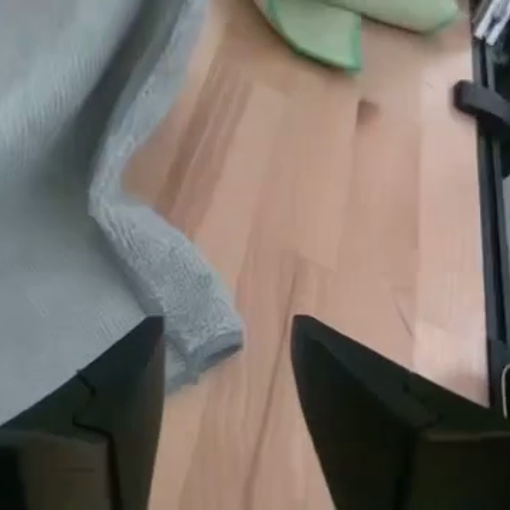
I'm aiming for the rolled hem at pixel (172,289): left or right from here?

left

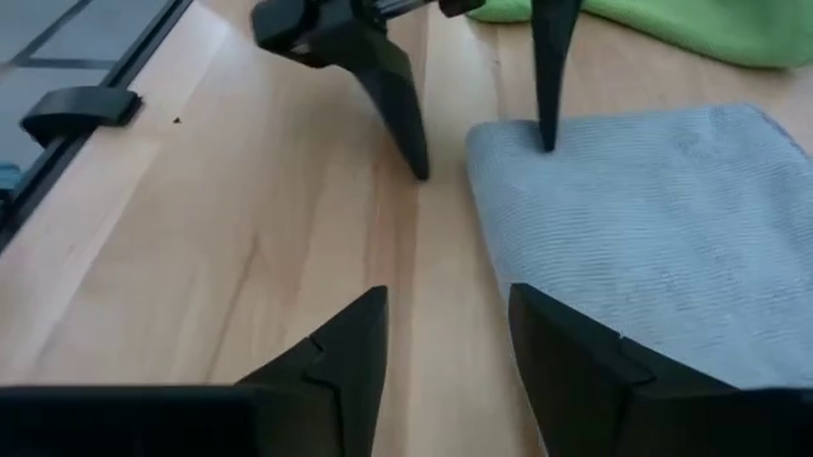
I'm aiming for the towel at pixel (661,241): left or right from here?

right

